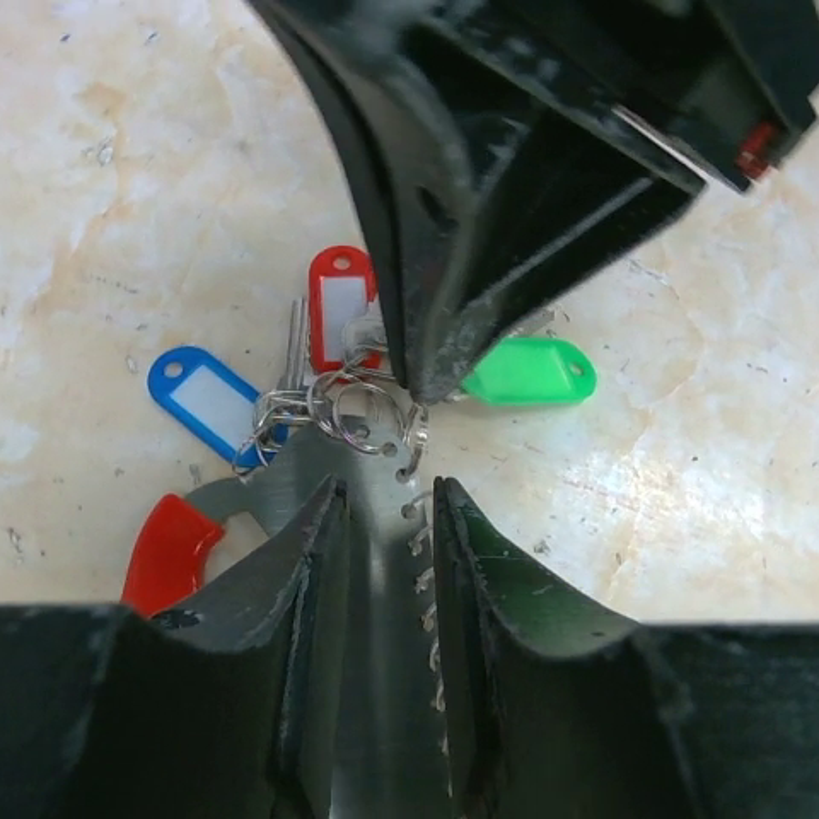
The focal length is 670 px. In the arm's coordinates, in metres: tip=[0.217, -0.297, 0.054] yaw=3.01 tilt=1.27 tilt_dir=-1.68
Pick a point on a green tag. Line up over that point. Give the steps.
Green tag: pixel (524, 371)
Spot straight below the gripper: (404, 535)
Error right in the image ~ 0.036 m
Error up in the image ~ 0.046 m
Image right, in the arm's axes = (cos(yaw), sin(yaw)) = (cos(3.01), sin(3.01)) = (-0.991, 0.131)
Image up, in the arm's axes = (-sin(yaw), cos(yaw)) = (-0.131, -0.991)
Move = error right * image right + error up * image up = 0.036 * (-0.991, 0.131) + 0.046 * (-0.131, -0.991) = (-0.042, -0.041) m
New position = tip + move = (0.217, -0.297) + (-0.042, -0.041) = (0.175, -0.338) m
Length of the move = sqrt((-0.042)**2 + (-0.041)**2) = 0.059 m
Lined up to begin with (within 0.02 m)? 0.059 >= 0.02, so no
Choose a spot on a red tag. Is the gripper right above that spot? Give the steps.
Red tag: pixel (176, 541)
Spot straight below the gripper: (404, 535)
Error right in the image ~ -0.062 m
Error up in the image ~ -0.003 m
Image right, in the arm's axes = (cos(yaw), sin(yaw)) = (cos(3.01), sin(3.01)) = (-0.991, 0.131)
Image up, in the arm's axes = (-sin(yaw), cos(yaw)) = (-0.131, -0.991)
Move = error right * image right + error up * image up = -0.062 * (-0.991, 0.131) + (-0.003) * (-0.131, -0.991) = (0.062, -0.005) m
New position = tip + move = (0.217, -0.297) + (0.062, -0.005) = (0.279, -0.302) m
Length of the move = sqrt(0.062**2 + (-0.005)**2) = 0.062 m
Lined up (within 0.02 m)? 0.062 >= 0.02, so no
